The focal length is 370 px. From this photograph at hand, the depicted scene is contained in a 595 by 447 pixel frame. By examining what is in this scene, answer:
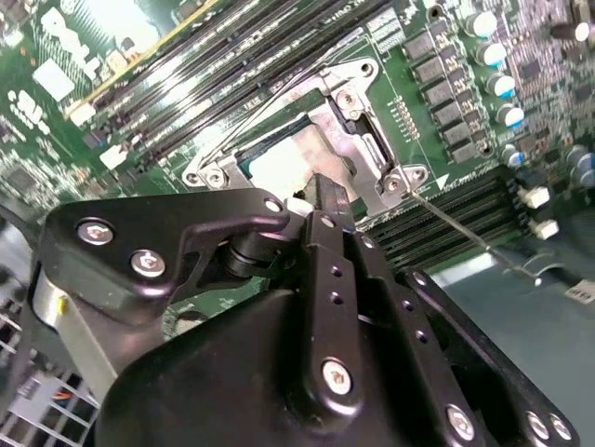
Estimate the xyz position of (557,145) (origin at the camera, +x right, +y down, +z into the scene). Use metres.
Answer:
(0.123, -0.035, 0.171)

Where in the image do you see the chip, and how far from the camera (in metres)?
(280, 168), 0.170 metres

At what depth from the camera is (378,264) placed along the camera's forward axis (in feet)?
0.379

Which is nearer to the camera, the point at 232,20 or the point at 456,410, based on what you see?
the point at 456,410

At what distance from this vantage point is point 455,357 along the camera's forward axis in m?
0.105

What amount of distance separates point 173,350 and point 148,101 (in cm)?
12.8

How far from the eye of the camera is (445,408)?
0.068 metres

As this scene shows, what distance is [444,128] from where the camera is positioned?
0.535ft

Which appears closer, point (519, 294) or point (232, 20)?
point (232, 20)

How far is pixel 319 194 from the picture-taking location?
0.147m

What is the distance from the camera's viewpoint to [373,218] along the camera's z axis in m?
0.192

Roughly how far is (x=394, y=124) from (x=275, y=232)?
8.7cm

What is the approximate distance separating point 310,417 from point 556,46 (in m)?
0.171

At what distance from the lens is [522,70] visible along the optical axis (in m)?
0.154

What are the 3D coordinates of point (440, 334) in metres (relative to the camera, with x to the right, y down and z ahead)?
(0.043, 0.034, 0.109)

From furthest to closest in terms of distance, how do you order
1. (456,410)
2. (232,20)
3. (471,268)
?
1. (471,268)
2. (232,20)
3. (456,410)

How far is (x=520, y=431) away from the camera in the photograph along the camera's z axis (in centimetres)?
7.8

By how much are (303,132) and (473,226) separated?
103mm
